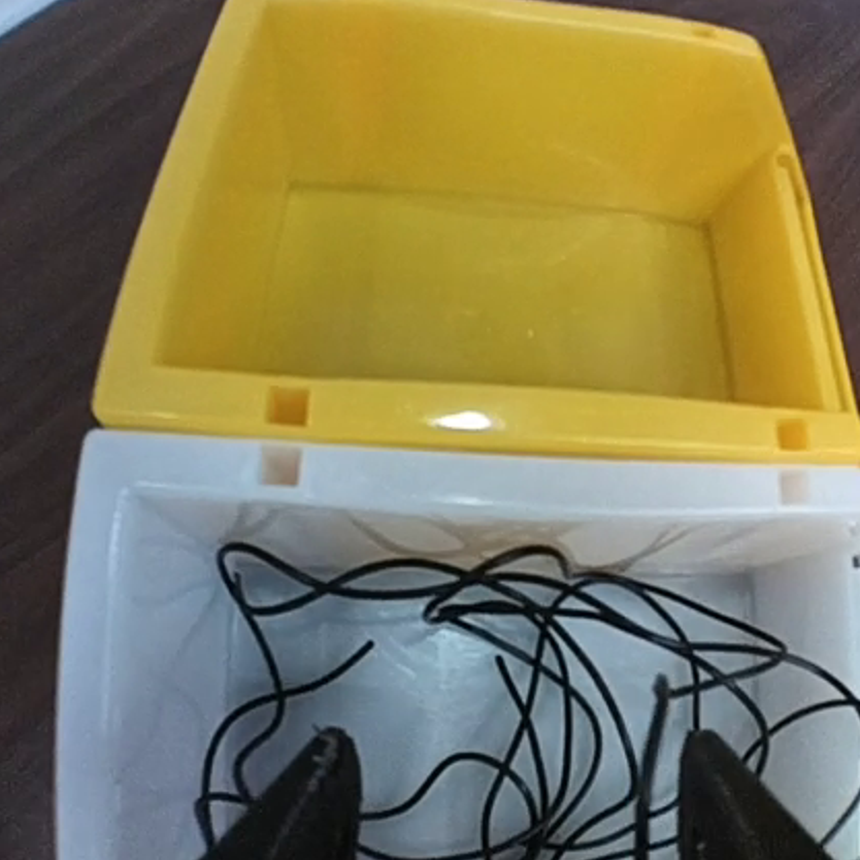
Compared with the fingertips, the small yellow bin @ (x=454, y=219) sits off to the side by two centimetres to the left.
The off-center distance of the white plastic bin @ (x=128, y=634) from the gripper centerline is six centimetres to the left.
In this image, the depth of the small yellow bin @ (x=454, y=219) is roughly twenty-two centimetres.
